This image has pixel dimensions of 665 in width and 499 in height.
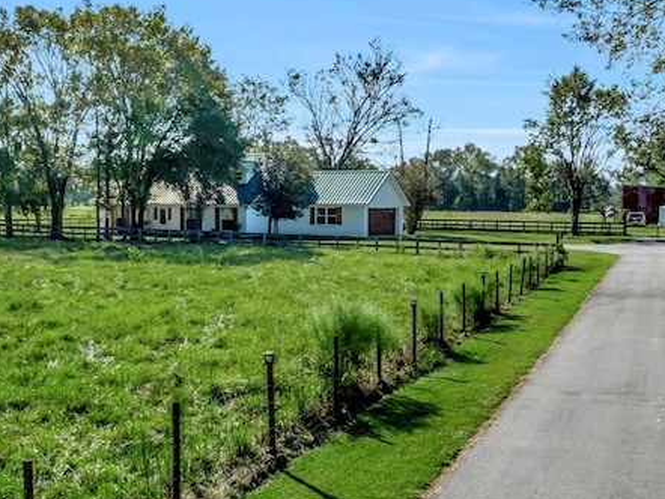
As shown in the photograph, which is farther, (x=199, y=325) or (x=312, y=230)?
(x=312, y=230)

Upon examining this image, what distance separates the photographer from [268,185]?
42.5 m

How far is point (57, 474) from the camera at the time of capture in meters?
6.86

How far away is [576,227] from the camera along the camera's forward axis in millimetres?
56737

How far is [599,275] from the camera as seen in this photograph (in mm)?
27855

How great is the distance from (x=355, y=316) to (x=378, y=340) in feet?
2.06

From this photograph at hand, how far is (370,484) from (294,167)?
36436 millimetres

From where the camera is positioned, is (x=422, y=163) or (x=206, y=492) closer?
(x=206, y=492)

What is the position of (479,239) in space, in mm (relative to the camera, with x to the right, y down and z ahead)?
(9723, -636, 46185)

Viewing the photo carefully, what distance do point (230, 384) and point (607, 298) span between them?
15.2 meters

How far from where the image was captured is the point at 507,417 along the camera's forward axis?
958 cm

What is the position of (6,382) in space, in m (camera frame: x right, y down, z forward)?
(-4.92, 2.01, 9.92)

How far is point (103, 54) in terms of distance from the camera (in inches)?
1607

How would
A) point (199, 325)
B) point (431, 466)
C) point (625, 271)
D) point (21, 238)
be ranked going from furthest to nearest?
point (21, 238)
point (625, 271)
point (199, 325)
point (431, 466)

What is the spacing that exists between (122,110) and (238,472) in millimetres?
38457

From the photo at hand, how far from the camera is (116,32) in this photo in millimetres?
40599

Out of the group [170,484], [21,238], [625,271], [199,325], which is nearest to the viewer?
[170,484]

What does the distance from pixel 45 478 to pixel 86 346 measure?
580 cm

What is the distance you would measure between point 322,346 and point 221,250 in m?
25.0

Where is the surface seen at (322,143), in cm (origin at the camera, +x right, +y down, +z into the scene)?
(-97, -993, 6411)

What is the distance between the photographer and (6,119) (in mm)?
42612

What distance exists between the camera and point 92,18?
40.8m
